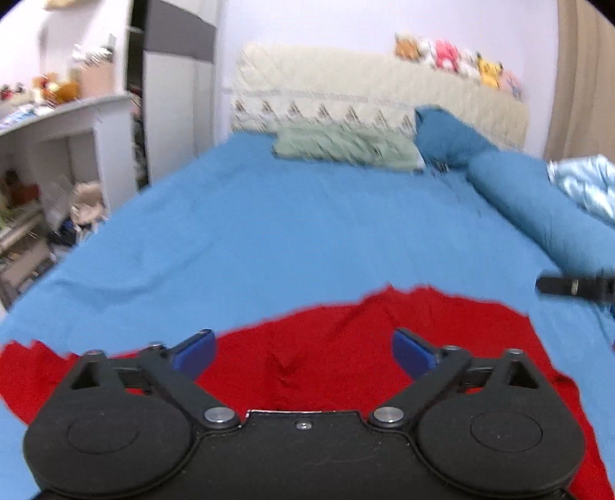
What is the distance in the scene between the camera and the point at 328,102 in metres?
1.33

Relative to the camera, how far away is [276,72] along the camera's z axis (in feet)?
4.19

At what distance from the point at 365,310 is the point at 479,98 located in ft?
5.36

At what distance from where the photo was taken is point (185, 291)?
1.296 feet

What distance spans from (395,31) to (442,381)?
5.940ft

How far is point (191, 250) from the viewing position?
0.48 metres

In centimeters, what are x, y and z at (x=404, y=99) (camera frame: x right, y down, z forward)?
(54.1, -91.0, 128.9)

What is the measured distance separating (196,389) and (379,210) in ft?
2.34

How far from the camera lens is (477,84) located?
1192 mm

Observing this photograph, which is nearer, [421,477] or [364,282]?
[421,477]

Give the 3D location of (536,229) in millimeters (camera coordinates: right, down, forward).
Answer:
(691, -114, 639)

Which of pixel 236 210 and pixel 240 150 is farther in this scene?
pixel 240 150

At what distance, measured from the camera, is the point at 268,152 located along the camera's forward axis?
43.16 inches

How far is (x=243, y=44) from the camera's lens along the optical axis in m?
1.25

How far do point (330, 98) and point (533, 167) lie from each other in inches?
41.22

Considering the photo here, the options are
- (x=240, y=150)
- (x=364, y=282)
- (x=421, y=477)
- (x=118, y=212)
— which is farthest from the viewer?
(x=240, y=150)

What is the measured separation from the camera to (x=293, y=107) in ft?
4.42

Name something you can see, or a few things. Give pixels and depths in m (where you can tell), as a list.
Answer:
- white shelf [57, 127]
- blue bed sheet [268, 230]: 0.575 m
- rolled blue duvet [538, 207]: 0.637 m
- headboard [365, 89]: 1.285 m
- green pillow [346, 148]: 1.094 m
- red garment [346, 346]: 0.342 m
